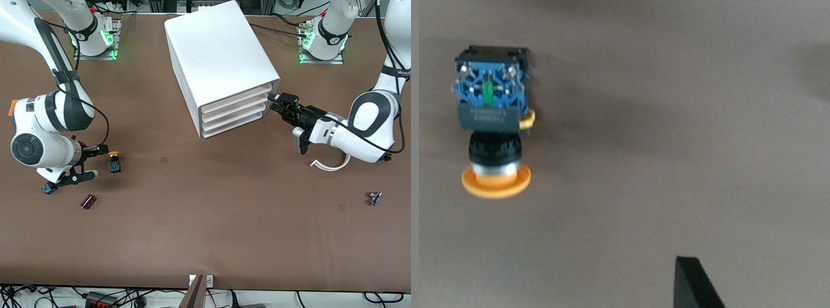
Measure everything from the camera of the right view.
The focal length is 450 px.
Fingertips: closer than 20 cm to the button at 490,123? Yep.
